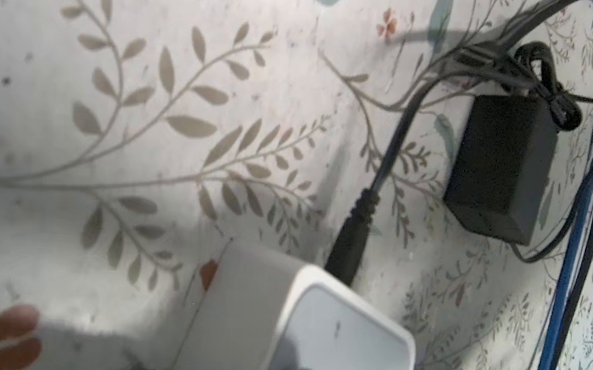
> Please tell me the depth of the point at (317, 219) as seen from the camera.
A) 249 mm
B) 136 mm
B) 136 mm
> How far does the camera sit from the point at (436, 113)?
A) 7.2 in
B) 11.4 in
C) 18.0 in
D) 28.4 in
A) 7.2 in
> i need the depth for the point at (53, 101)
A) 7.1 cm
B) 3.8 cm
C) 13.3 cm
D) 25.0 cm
A) 7.1 cm
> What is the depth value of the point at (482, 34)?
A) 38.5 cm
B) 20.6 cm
B) 20.6 cm
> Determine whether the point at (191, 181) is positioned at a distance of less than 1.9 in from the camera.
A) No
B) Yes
A) No
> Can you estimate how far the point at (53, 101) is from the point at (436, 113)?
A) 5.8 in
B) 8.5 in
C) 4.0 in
A) 5.8 in
